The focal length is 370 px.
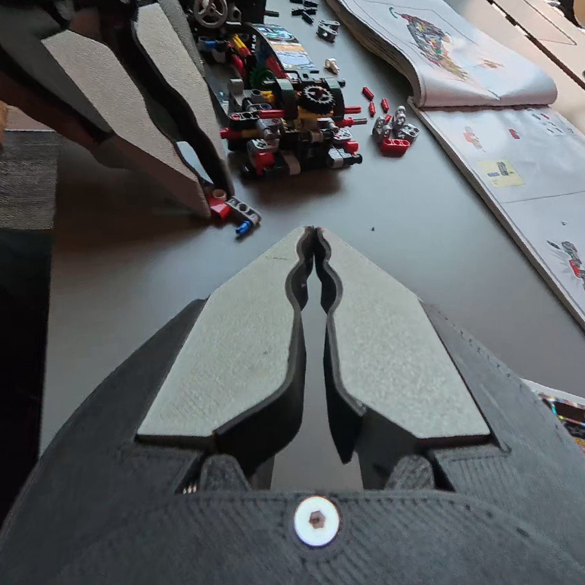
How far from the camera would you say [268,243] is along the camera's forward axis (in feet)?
0.708

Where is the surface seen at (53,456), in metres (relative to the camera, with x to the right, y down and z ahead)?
(-0.039, 0.026, 0.066)

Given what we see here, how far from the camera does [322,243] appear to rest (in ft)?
0.401

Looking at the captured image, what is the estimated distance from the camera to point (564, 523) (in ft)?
0.176

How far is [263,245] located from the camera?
0.215 m

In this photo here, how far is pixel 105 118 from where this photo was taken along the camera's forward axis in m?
0.160

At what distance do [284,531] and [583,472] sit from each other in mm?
49

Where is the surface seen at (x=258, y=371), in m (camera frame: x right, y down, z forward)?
(-0.007, 0.016, 0.078)

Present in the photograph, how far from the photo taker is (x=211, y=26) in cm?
26.4

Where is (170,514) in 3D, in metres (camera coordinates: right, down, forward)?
(-0.016, 0.030, 0.054)

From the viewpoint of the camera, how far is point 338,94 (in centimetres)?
22.2

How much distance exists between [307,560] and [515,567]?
2.6 cm

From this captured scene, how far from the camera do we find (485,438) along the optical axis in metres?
0.065

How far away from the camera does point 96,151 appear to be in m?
0.174
